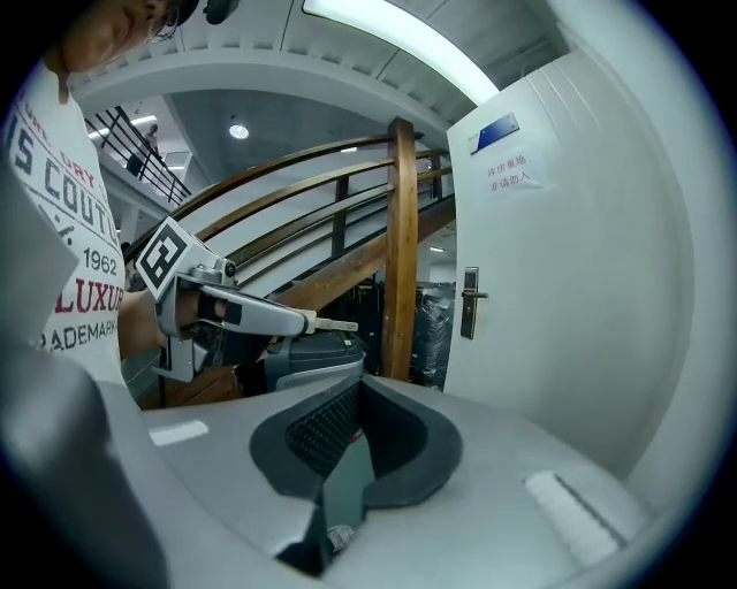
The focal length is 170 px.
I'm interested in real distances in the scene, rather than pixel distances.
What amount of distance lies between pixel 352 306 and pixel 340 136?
8.108 feet

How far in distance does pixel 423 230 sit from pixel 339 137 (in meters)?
2.074

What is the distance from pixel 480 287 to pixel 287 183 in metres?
2.578

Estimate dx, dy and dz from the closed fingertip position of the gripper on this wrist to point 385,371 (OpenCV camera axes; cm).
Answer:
(13.3, 50.4, 106.5)

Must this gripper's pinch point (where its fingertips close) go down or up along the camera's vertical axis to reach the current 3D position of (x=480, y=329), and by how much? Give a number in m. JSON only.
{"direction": "down", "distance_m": 0.121}

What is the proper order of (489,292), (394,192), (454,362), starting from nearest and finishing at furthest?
1. (489,292)
2. (454,362)
3. (394,192)

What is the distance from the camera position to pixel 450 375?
863 mm

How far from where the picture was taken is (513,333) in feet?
1.907

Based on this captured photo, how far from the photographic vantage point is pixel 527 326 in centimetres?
52.6

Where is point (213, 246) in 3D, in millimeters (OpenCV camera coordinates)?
(-1895, -566, 1704)

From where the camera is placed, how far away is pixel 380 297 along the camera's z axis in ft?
5.588

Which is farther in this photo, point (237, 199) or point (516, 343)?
point (237, 199)

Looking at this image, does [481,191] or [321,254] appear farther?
[321,254]

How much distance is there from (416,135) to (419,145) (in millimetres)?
176

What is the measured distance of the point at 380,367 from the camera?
48.29 inches

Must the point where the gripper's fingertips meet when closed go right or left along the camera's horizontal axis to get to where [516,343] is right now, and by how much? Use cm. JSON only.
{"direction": "right", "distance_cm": 60.9}

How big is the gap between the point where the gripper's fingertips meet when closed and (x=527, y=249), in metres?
0.792

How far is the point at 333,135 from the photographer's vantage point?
6.584 ft

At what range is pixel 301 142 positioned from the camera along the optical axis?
1902 millimetres

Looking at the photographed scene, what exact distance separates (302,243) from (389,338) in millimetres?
1796

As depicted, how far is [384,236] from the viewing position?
1.193m

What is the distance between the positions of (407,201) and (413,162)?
0.375 m

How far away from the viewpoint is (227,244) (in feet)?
5.841

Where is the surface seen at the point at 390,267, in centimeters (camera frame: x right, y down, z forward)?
(15.8, -16.8, 115.0)

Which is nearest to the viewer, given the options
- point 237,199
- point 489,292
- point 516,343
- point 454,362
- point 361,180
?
point 516,343

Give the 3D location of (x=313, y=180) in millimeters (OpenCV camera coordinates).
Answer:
(-292, -615, 834)

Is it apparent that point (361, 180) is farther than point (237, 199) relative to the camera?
Yes
